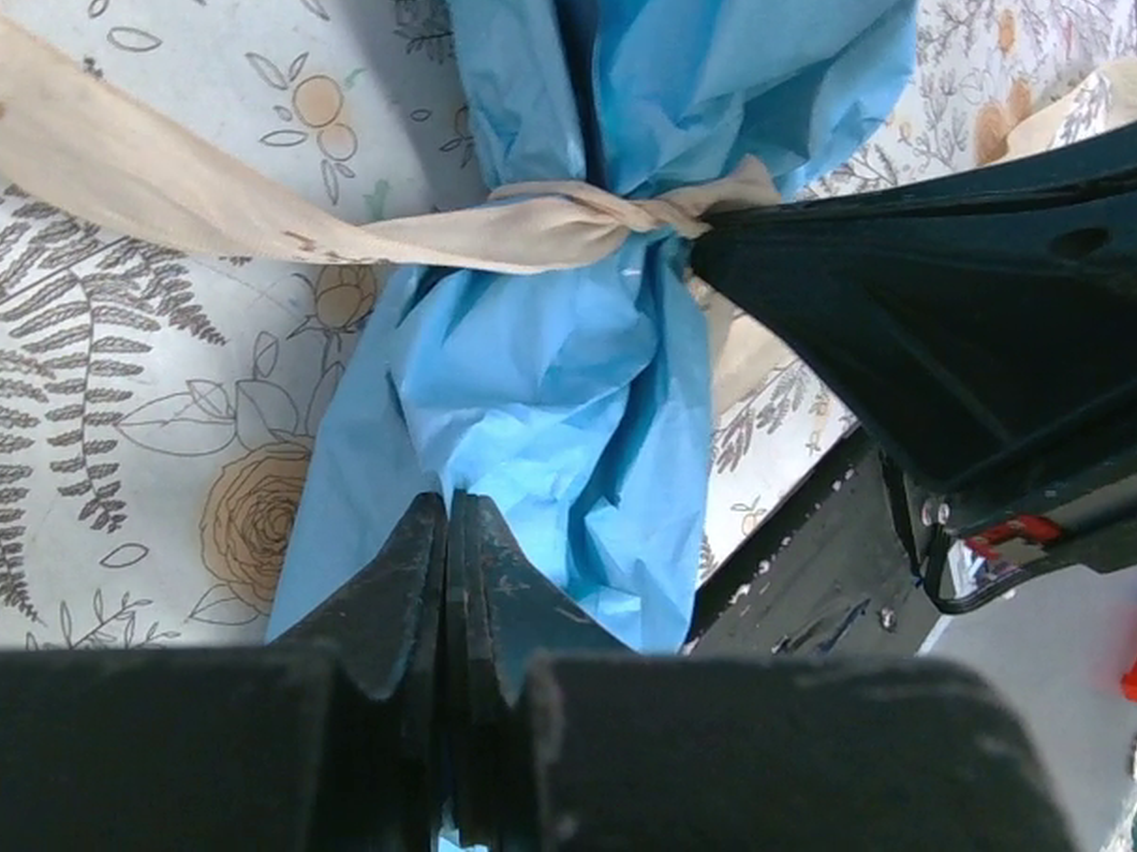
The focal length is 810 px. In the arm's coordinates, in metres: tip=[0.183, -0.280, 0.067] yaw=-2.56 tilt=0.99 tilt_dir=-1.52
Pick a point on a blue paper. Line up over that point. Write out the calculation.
Blue paper: pixel (523, 392)
Going straight down, the gripper lands at: (318, 476)
Error right in the picture ≈ 0.019 m
Error up in the picture ≈ 0.022 m
Picture right, in the arm's axes = (cos(yaw), sin(yaw)) = (cos(-2.56), sin(-2.56)) = (-0.836, -0.549)
Picture up, in the arm's axes = (-sin(yaw), cos(yaw)) = (0.549, -0.836)
Move = error right × picture right + error up × picture up = 0.019 × (-0.836, -0.549) + 0.022 × (0.549, -0.836) = (-0.004, -0.029) m
New position = tip + move = (0.183, -0.280) + (-0.004, -0.029) = (0.179, -0.309) m
Length of the move = √((-0.004)² + (-0.029)²) = 0.029 m
Lined up to begin with (within 0.02 m)? 0.029 ≥ 0.02, so no
